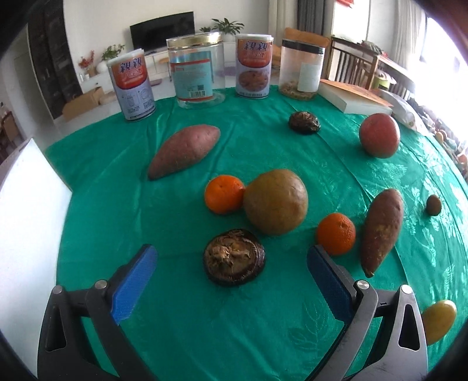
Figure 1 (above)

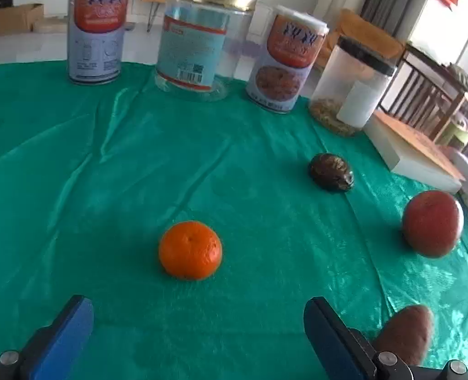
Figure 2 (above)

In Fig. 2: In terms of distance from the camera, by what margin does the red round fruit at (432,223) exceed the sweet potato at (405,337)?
Depth difference is 8.0 centimetres.

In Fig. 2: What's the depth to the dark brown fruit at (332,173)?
The camera is 24.8 centimetres from the dark brown fruit at (332,173).

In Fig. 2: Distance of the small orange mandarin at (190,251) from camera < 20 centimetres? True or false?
True

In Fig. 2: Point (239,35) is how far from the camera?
Maybe 26.5 centimetres.

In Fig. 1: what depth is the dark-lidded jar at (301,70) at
Roughly 26.0 centimetres from the viewpoint.

